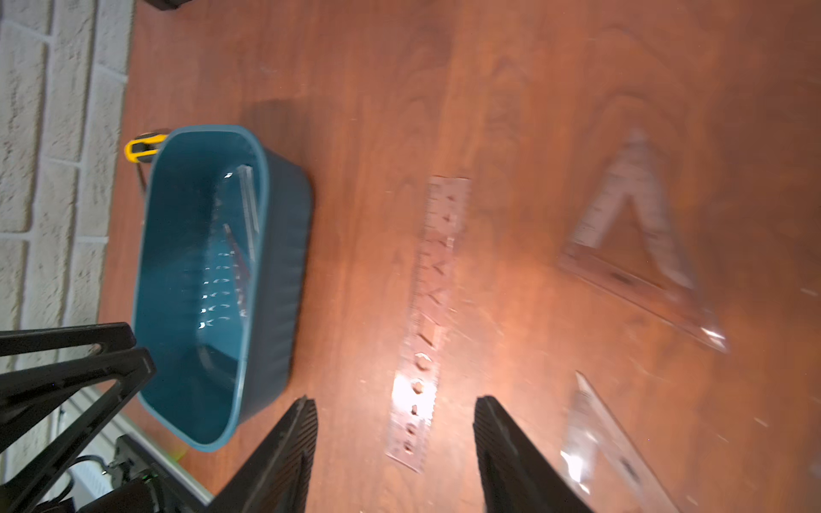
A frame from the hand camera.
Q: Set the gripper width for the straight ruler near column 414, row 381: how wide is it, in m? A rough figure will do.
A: 0.03 metres
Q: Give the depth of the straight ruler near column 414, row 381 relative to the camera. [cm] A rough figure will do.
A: 22 centimetres
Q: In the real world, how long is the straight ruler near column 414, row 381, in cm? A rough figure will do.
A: 21 centimetres
